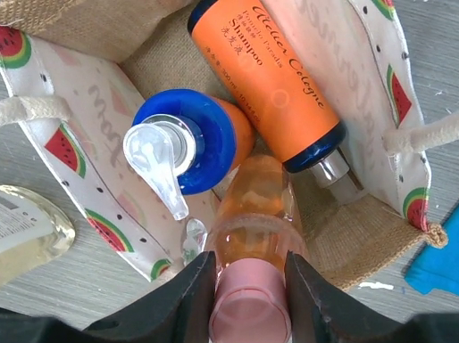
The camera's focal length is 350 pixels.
(1) Lateral offset, tool tip to the orange bottle at (237, 35)?
Solution: 1.0 cm to the left
(2) Is the canvas bag at (347, 42) on the gripper's right or left side?
(a) left
(b) right
Solution: b
(3) How far forward is the pink bottle at (256, 227), measured from the fingertips along where the gripper points?
Solution: 1.8 cm
(4) State the lateral offset of the pink bottle at (256, 227) with respect to the gripper tips.
Solution: 0.3 cm to the right
